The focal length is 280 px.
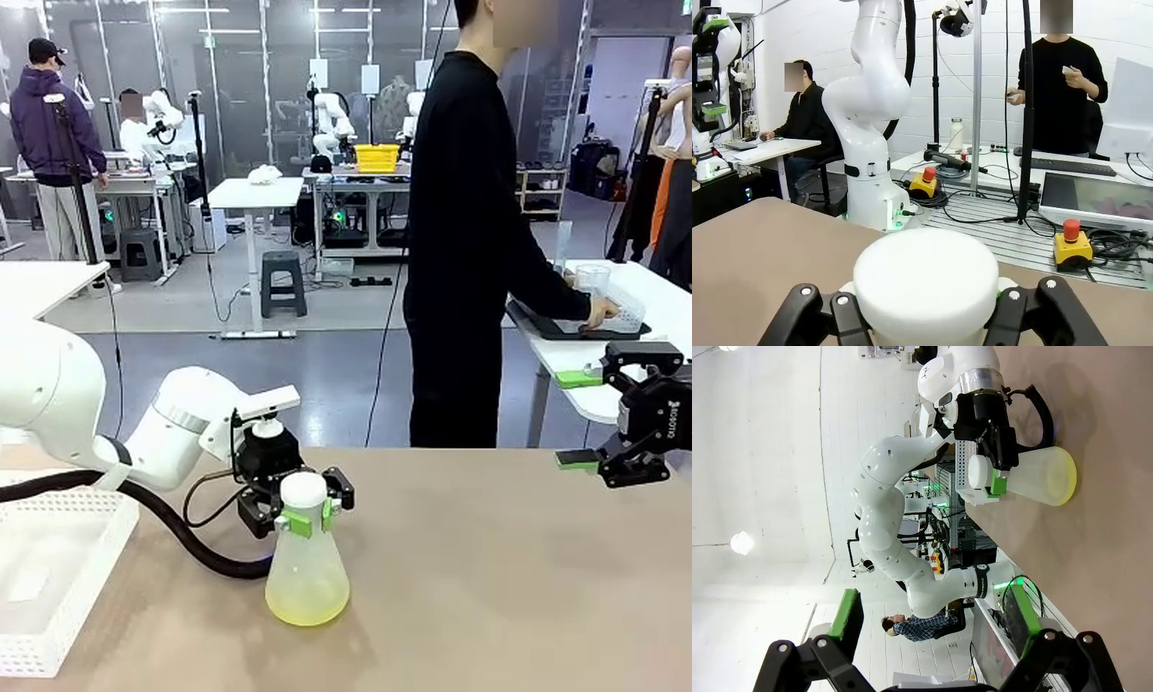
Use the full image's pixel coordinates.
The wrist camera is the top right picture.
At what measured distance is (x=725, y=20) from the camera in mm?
216

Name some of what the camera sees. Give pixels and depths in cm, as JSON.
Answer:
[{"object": "white cap", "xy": [925, 292], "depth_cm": 8.9}]

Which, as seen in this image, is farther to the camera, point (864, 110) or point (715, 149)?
point (715, 149)

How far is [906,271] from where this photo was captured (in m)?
0.10

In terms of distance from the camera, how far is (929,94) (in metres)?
2.67

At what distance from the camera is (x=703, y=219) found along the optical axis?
1151 mm

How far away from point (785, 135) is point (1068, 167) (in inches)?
82.03

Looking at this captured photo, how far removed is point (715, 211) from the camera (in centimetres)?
122.1

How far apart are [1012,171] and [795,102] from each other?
73.44 inches

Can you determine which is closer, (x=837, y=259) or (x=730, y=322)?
(x=730, y=322)

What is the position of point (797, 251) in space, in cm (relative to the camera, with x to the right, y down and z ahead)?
(-19.5, 12.0, 40.0)

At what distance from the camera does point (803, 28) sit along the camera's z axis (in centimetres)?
318.7

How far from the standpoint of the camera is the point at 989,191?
3.110 feet

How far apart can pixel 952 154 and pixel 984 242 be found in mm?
722

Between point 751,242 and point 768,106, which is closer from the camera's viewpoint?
point 751,242

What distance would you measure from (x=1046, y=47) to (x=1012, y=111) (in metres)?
1.09

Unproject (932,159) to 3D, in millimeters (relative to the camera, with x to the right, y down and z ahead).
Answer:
(38, -55, 1099)

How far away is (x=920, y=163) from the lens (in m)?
1.16
